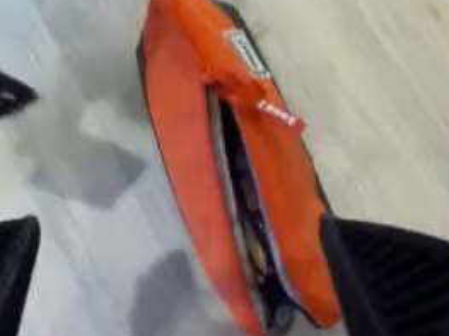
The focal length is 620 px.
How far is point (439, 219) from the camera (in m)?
0.400
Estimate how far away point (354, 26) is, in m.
0.425
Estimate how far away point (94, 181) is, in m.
0.443
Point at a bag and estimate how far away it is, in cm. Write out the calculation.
Pixel: (180, 137)
Edge pixels: (168, 178), (302, 140)
Size in pixels = √((302 − 168)² + (178 − 140)²) = 139 px
Physical size ≈ 8.5 cm
Distance from the camera = focal length × physical size ÷ size in pixels = 620 × 8.5 ÷ 139 = 37.9 cm
